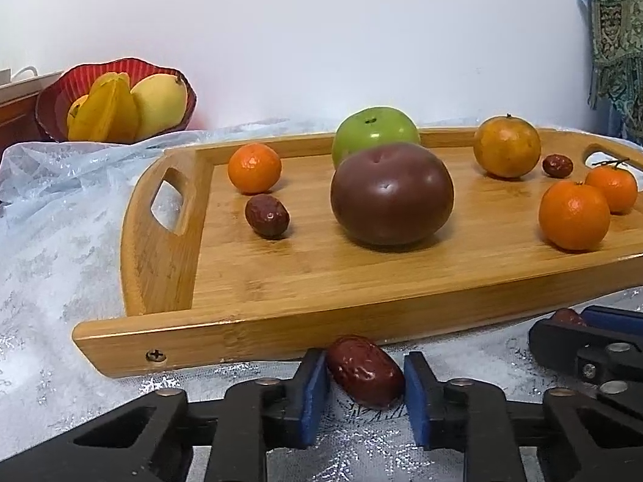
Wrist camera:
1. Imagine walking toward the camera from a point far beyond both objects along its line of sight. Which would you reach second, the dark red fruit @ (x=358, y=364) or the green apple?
the dark red fruit
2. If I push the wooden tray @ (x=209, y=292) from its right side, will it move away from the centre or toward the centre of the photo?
away from the centre
